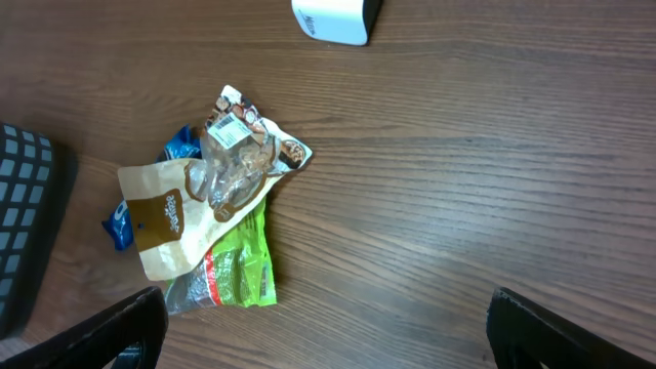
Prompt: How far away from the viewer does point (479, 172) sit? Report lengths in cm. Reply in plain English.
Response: The z-distance from the camera to point (479, 172) is 32.7 cm.

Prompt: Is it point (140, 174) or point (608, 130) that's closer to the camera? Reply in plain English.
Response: In the comparison between point (140, 174) and point (608, 130), the closer to the camera is point (608, 130).

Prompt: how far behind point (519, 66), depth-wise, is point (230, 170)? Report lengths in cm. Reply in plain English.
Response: The extra depth of point (230, 170) over point (519, 66) is 6.1 cm.

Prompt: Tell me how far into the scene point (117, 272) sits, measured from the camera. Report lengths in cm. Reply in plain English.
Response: The scene depth at point (117, 272) is 48.8 cm.

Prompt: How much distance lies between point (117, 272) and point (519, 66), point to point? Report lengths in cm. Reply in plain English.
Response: The distance separating point (117, 272) and point (519, 66) is roughly 58.2 cm.

